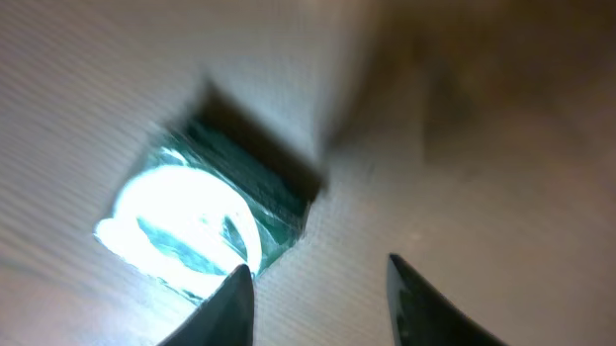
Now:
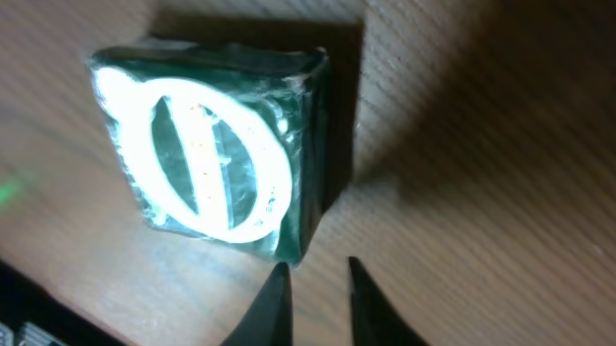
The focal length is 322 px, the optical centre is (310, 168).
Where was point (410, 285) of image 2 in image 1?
[307, 328]
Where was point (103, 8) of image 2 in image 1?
[57, 168]
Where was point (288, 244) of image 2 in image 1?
moved
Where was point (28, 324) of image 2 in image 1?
out of view
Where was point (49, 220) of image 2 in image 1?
out of view
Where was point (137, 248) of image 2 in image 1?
out of view
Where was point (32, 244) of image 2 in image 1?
out of view
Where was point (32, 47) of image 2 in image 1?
out of view
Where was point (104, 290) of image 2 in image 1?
out of view
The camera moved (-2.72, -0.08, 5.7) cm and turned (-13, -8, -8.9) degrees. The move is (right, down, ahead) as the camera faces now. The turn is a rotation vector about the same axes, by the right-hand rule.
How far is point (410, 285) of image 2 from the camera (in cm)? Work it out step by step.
In image 1: (307, 328)
Lens distortion: small
Corrected for the turn = (307, 328) rotated by (13, 8, 8.9) degrees = (333, 247)
Shift in x = 333 − 410 = -77 px
Pixels from centre = 333 − 310 = 23 px
Depth = (focal length × move right − pixels from centre × move ahead) ÷ shift = (322 × (-2.72) − 23 × 5.7) ÷ (-77) = (-875.84 − 131.1) ÷ (-77) = -1006.94 ÷ (-77) = 13.1 cm
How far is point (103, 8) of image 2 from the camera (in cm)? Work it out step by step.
In image 1: (57, 168)
Lens distortion: small
Corrected for the turn = (57, 168) rotated by (13, 8, 8.9) degrees = (123, 63)
Shift in y = 63 − 8 = 55 px
Pixels from centre = 63 − 168 = -105 px
Depth = (focal length × move down − pixels from centre × move ahead) ÷ shift = (322 × (-0.08) − (-105) × 5.7) ÷ 55 = (-25.76 − (-598.5)) ÷ 55 = 572.74 ÷ 55 = 10.4 cm
